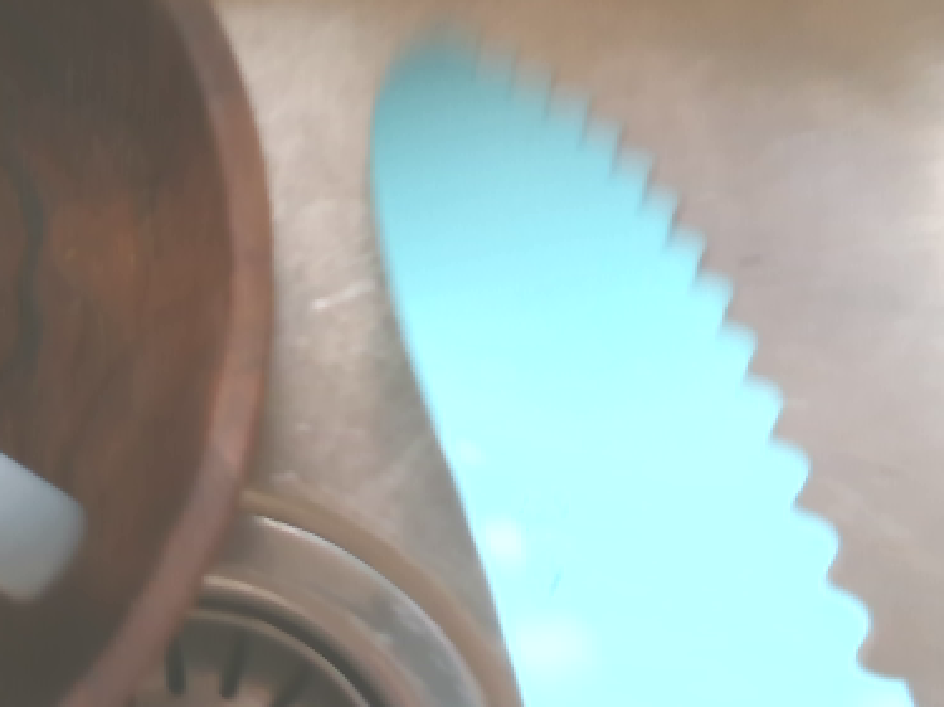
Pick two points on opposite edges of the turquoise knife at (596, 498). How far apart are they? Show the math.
True size ~ 5.5 cm
Edge pixels: (473, 530), (790, 450)
Apparent size = sqrt((790 - 473)**2 + (530 - 450)**2) = 327 px
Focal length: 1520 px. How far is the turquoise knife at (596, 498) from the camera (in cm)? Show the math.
Depth = focal length * true size / apparent size = 1520 * 5.5 / 327 = 25.6 cm
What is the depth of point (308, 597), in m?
0.249
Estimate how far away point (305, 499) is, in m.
0.253
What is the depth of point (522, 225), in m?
0.260
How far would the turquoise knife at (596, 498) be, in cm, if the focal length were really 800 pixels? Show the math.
Depth = focal length * true size / apparent size = 800 * 5.5 / 327 = 13.5 cm
